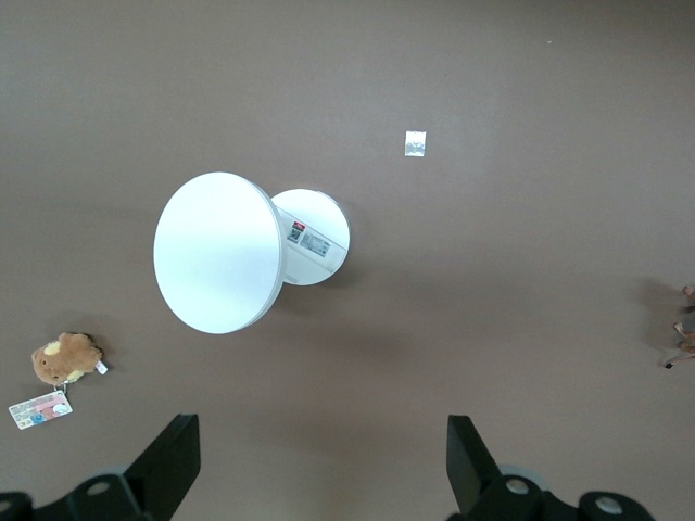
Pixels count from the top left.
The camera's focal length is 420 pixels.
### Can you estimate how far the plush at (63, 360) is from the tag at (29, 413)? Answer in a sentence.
Taking depth into account, the tag at (29, 413) and the plush at (63, 360) are 5.0 inches apart.

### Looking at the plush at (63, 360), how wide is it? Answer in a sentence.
In reality, the plush at (63, 360) is 2.3 inches wide.

